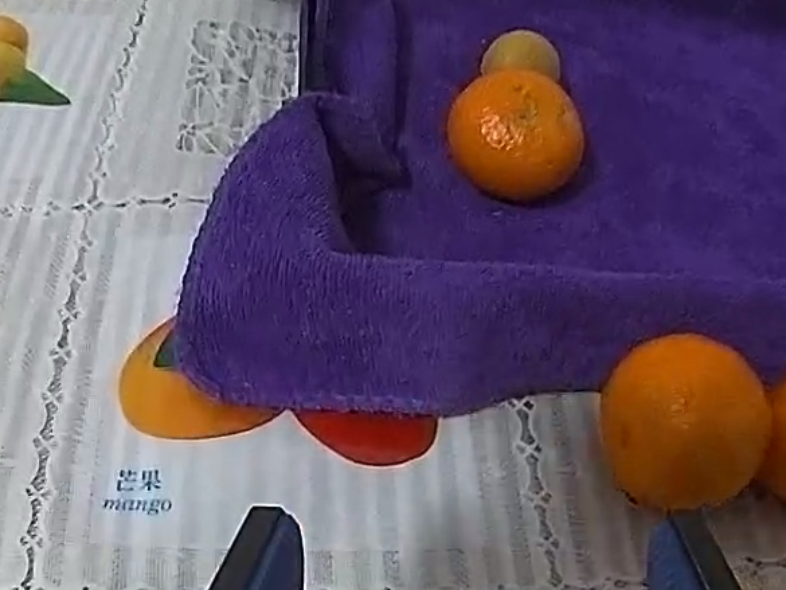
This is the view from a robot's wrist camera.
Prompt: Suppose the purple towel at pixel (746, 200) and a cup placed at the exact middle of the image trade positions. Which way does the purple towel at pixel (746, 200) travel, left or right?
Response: left

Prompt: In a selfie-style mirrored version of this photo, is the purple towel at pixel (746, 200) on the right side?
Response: no

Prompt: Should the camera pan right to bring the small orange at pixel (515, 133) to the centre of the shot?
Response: yes

